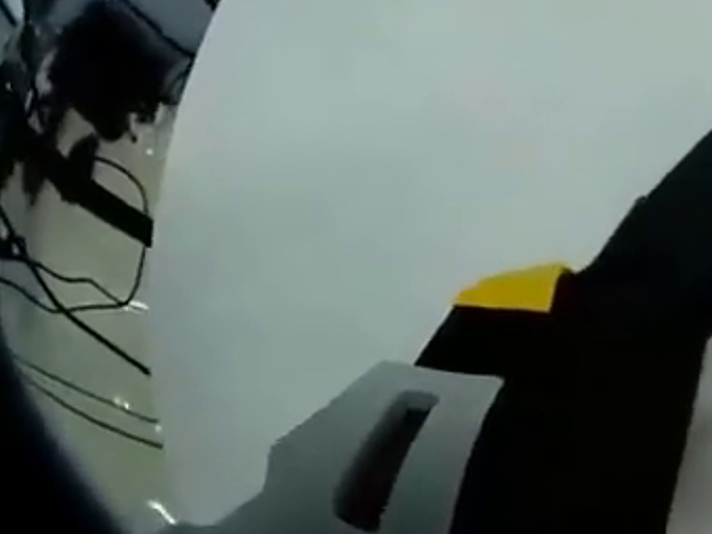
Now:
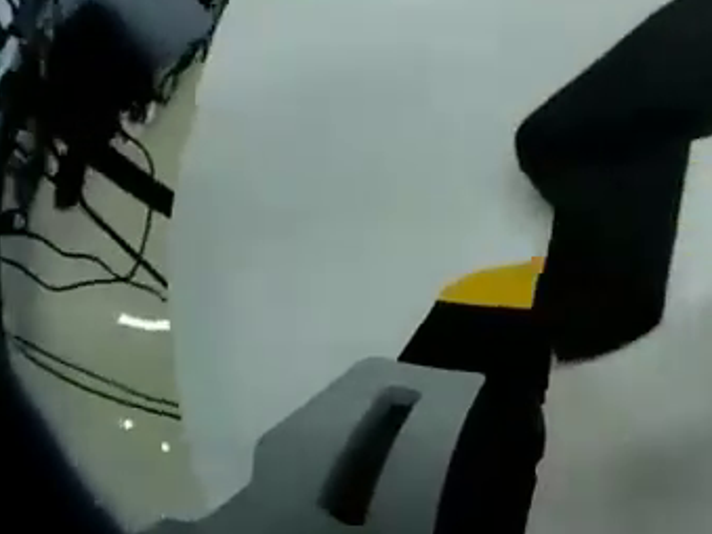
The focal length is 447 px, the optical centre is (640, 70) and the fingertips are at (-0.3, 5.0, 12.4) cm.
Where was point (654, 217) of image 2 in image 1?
[668, 407]
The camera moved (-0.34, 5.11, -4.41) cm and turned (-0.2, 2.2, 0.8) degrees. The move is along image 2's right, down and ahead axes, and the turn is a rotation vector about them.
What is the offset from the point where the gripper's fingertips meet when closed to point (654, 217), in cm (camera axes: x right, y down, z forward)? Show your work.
In image 1: (668, 407)
Lens distortion: too large to triangulate
Depth ≈ 14.1 cm
Right of the camera ≈ 0.5 cm
Down from the camera ≈ 4.8 cm
From the fingertips = (right, down, depth) - fingertips = (0.5, 4.8, 14.1) - (-0.3, 5.0, 12.4) = (0.8, -0.2, 1.7) cm
Is that point where the fingertips would close? no
